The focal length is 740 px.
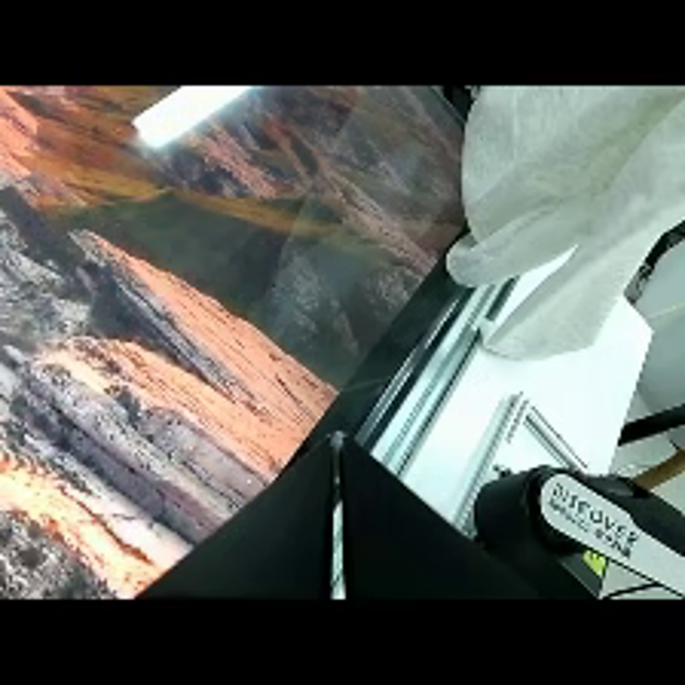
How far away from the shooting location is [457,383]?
0.850 metres

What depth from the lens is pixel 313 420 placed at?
2.349 ft

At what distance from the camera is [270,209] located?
783 mm

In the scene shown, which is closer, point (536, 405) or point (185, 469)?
point (185, 469)

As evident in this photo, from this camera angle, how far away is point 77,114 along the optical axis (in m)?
0.684

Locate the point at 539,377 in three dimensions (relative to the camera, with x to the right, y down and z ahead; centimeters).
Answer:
(28.2, 3.0, 94.2)

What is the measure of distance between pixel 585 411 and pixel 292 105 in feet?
1.787

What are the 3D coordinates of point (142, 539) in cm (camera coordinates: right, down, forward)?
(-13.8, 14.5, 57.2)

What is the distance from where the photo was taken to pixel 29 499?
0.533 meters

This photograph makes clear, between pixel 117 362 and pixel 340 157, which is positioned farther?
pixel 340 157

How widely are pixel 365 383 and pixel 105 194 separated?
31.8 cm

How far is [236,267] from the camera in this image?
729mm

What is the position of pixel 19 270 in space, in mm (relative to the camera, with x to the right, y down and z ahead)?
(-243, -68, 597)

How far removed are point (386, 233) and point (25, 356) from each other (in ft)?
1.503

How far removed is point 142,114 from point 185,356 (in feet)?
0.839

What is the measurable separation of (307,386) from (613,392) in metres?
0.519

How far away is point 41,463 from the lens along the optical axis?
549 millimetres

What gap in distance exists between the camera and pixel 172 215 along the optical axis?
706 millimetres

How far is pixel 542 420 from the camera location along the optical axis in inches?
35.40

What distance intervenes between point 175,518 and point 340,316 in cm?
29.3

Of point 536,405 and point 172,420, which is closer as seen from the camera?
point 172,420
